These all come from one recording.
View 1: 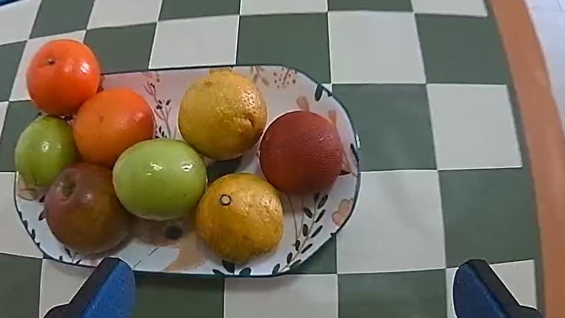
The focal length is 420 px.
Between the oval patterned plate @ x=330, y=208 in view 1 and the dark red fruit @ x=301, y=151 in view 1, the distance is 4.9 cm.
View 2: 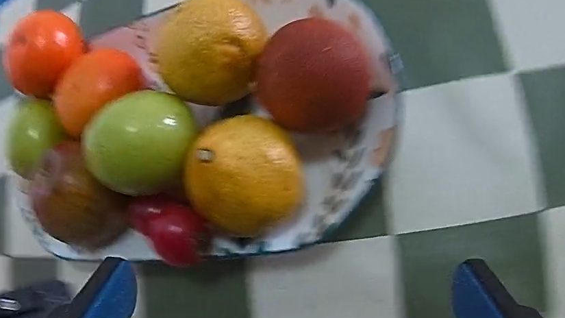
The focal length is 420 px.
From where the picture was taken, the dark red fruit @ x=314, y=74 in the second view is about 17.5 cm away.
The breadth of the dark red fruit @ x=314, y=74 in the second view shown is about 5.3 cm.
